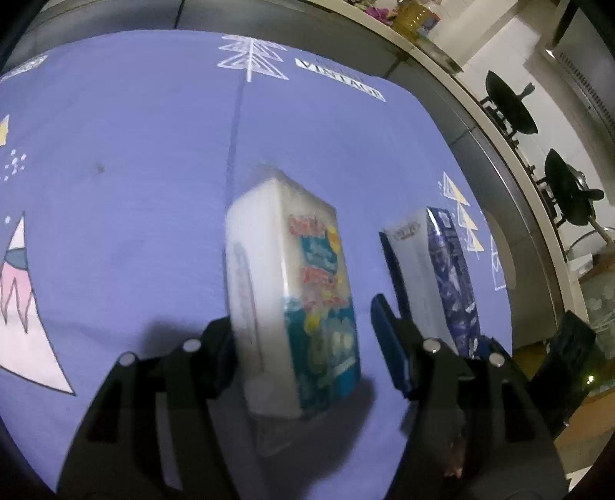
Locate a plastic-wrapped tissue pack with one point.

(292,291)

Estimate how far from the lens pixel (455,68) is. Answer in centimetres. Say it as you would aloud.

sixty-three centimetres

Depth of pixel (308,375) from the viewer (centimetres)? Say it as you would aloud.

eight centimetres

